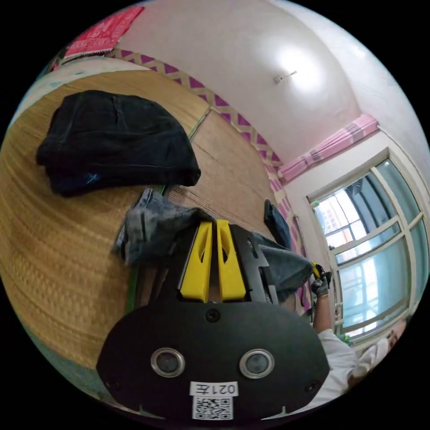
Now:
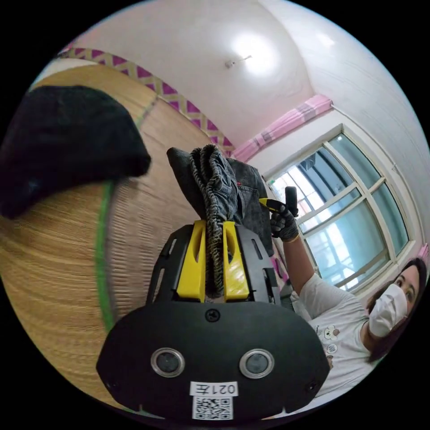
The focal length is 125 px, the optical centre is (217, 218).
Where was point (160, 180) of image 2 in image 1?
[207, 191]
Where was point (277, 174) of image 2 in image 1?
[323, 196]
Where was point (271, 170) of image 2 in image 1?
[317, 191]
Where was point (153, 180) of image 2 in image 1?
[201, 190]
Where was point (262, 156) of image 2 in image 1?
[310, 176]
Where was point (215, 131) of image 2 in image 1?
[264, 146]
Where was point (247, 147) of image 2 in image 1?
[295, 164]
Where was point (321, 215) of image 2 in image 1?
[361, 247]
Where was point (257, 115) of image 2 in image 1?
[306, 133]
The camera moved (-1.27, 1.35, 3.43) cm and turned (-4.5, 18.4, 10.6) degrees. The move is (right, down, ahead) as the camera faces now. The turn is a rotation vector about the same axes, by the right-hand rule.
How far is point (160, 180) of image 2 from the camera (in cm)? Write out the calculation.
In image 1: (207, 191)
Lens distortion: too large to triangulate
Estimated depth ≈ 41.9 cm
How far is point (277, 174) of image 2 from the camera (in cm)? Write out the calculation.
In image 1: (323, 196)
Lens distortion: too large to triangulate
Estimated depth ≈ 184.8 cm
